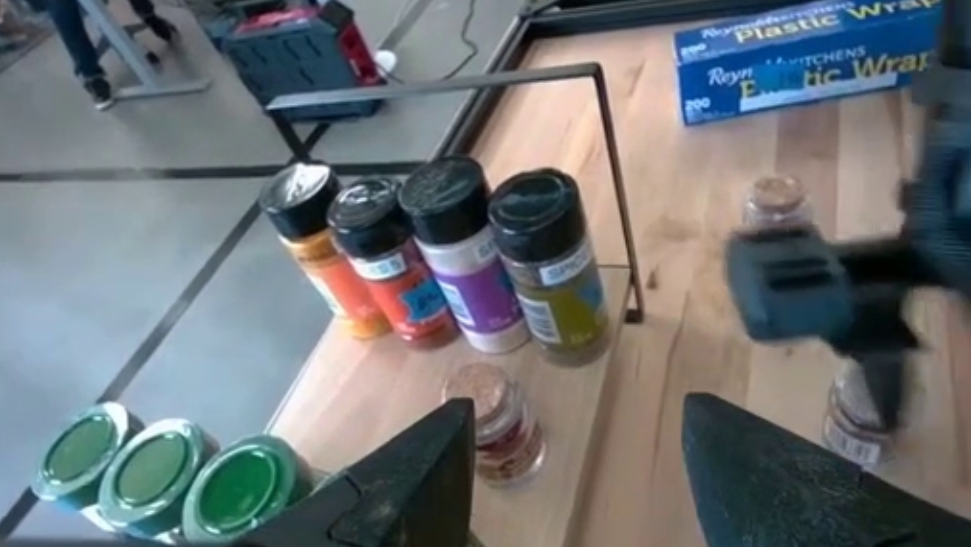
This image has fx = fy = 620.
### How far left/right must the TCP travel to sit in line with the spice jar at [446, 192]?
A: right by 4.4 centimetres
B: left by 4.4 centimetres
B: left by 4.4 centimetres

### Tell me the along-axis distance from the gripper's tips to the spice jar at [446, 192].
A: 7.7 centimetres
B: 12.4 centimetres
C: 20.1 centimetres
C: 20.1 centimetres

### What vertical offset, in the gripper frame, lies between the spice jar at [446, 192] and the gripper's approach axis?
Up by 0.8 centimetres.

